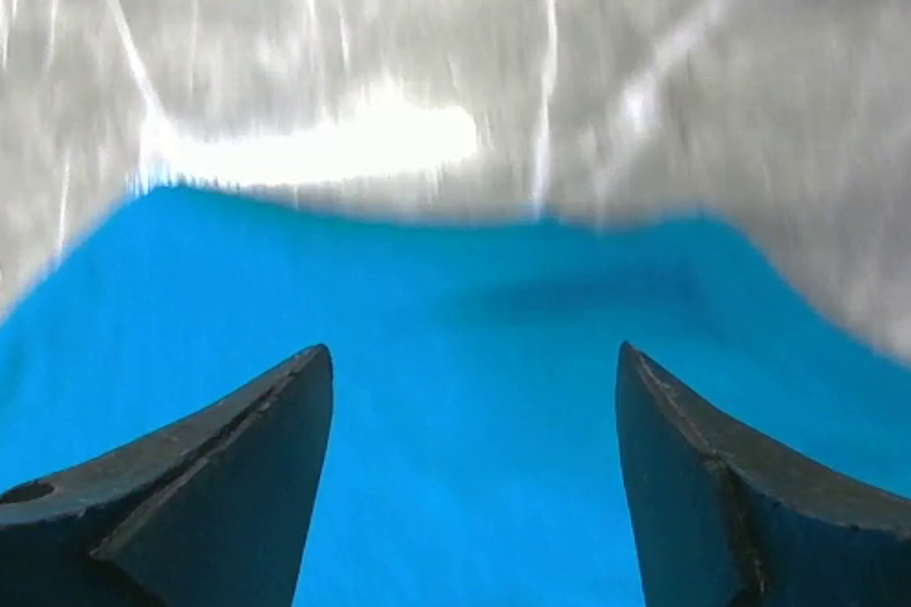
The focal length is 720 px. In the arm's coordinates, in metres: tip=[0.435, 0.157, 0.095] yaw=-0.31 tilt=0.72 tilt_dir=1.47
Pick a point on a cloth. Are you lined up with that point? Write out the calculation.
Cloth: pixel (471, 578)
Where the gripper would land, going straight down: (527, 293)
Offset right in the picture ≈ -0.020 m
Offset up in the picture ≈ -0.101 m
Picture right, in the arm's axes = (cos(yaw), sin(yaw)) = (cos(-0.31), sin(-0.31)) = (0.952, -0.305)
Picture up, in the arm's axes = (-sin(yaw), cos(yaw)) = (0.305, 0.952)
Move = offset right × picture right + offset up × picture up = -0.020 × (0.952, -0.305) + (-0.101) × (0.305, 0.952) = (-0.050, -0.090) m
New position = tip + move = (0.435, 0.157) + (-0.050, -0.090) = (0.385, 0.067) m
Length of the move = √((-0.050)² + (-0.090)²) = 0.103 m
Lined up (within 0.02 m)? 0.103 ≥ 0.02, so no
